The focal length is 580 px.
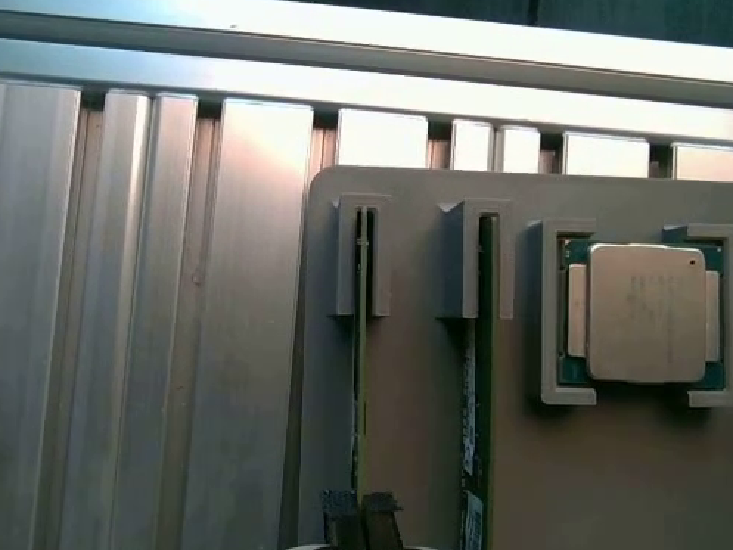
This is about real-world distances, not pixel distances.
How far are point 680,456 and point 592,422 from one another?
0.032m

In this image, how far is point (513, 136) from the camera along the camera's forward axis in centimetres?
20.8

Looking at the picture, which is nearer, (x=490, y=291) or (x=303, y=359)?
(x=490, y=291)

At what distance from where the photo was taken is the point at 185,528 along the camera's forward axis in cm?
18.4

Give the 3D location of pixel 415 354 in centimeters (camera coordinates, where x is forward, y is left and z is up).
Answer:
(18.9, -1.6, -2.6)

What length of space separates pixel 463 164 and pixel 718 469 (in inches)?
5.23

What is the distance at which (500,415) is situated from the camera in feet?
0.623

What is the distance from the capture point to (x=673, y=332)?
184 mm

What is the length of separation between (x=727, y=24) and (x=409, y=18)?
128.0 centimetres

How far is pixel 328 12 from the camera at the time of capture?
0.669 ft

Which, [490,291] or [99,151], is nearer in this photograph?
[490,291]

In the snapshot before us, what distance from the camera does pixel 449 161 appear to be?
0.208 metres

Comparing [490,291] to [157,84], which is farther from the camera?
[157,84]

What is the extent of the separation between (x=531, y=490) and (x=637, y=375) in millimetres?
50

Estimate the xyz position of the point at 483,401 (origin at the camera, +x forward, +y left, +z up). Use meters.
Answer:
(0.170, -0.034, -0.037)

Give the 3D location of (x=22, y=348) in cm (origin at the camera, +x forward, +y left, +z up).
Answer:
(18.4, 11.3, -2.4)

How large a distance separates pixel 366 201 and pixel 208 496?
0.108m

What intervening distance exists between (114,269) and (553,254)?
14.3 centimetres

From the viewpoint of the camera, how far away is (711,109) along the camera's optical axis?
217 mm

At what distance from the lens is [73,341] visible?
187 millimetres

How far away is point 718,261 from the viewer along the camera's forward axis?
0.626ft
